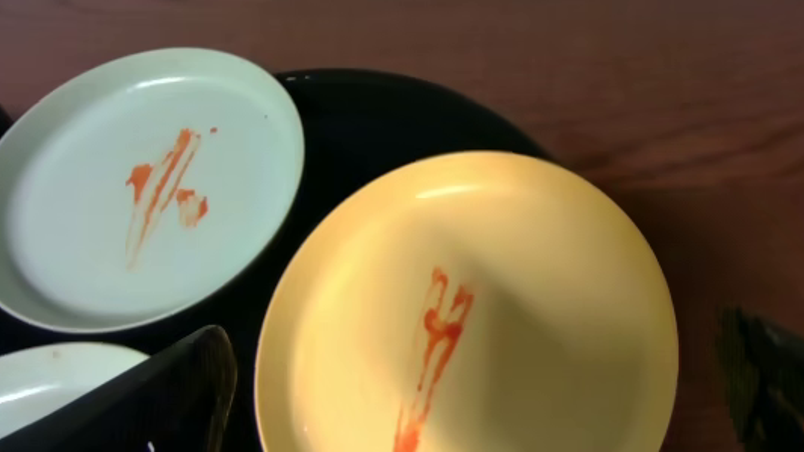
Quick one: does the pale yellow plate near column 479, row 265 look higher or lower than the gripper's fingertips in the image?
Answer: higher
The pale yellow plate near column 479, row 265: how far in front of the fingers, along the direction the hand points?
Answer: approximately 5.3 inches
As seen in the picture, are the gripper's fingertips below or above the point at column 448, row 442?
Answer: above
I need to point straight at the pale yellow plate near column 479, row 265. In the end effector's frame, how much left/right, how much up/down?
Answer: 0.4 inches right, 2.8 inches down
